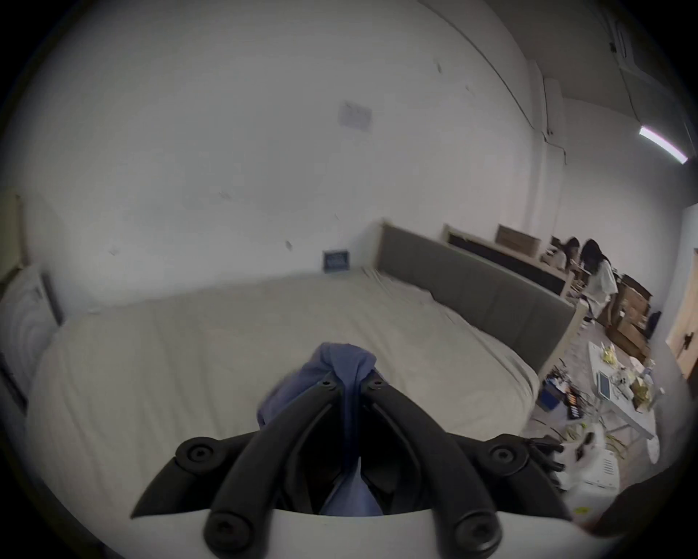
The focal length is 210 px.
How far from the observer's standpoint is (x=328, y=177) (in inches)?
41.58

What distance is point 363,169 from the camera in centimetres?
114.0

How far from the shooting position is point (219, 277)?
0.951 metres

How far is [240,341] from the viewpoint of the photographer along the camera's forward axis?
601mm

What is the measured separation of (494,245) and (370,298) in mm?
1195

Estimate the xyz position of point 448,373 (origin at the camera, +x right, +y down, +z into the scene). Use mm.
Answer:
(319, 304, 579)

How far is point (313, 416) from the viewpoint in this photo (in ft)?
0.219

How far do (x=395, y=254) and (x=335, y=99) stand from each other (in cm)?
96.4

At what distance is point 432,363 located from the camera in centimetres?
62.1

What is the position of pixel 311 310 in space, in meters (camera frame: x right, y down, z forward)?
(-0.154, 0.124, 0.830)

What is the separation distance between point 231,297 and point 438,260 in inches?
37.95

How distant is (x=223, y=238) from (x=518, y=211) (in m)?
4.610

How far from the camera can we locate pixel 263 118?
0.738 metres

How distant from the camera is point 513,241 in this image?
2.312 meters

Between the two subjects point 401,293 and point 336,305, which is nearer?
point 336,305

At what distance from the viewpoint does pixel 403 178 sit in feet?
4.340

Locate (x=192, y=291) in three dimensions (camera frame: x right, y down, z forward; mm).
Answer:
(-782, 58, 846)

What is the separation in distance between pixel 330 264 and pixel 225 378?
94.5 centimetres

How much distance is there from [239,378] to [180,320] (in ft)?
1.299

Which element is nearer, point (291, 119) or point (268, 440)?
point (268, 440)

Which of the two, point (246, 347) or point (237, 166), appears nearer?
point (246, 347)

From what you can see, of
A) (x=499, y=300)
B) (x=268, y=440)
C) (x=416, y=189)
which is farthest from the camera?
(x=416, y=189)

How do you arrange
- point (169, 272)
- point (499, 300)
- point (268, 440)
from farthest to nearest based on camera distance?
point (169, 272)
point (499, 300)
point (268, 440)
